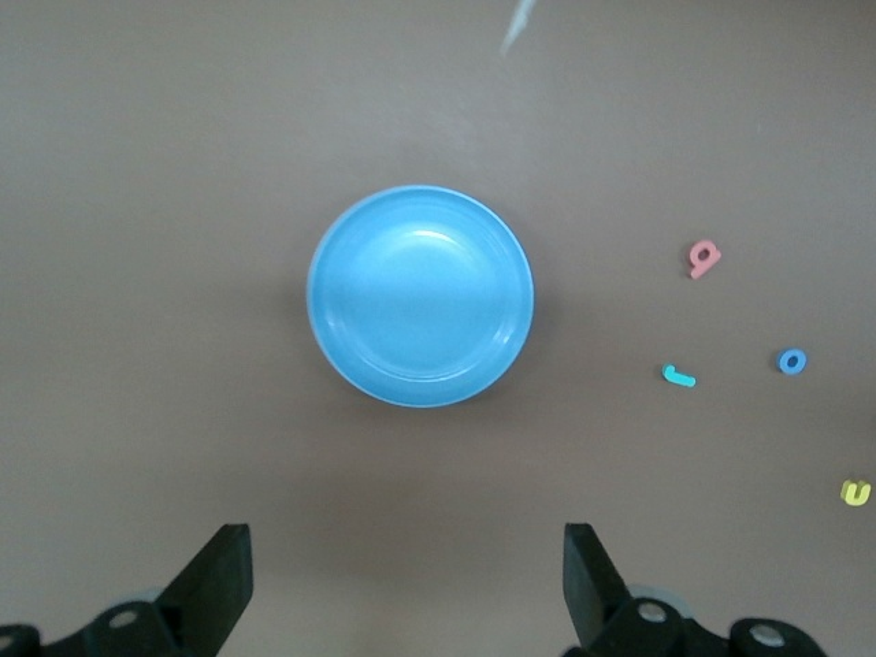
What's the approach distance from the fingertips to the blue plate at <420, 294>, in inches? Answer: around 12.8 inches
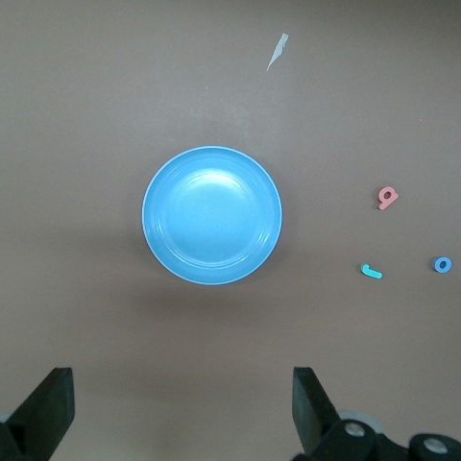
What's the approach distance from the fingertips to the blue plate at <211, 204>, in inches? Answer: around 15.1 inches
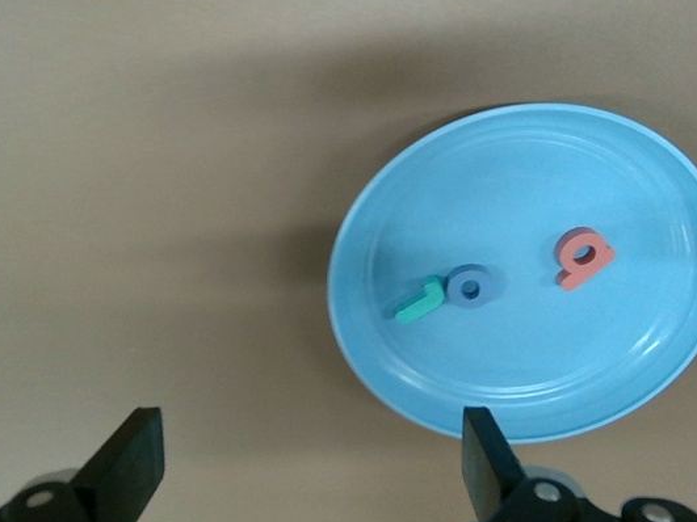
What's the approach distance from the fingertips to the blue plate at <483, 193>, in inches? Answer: around 4.0 inches
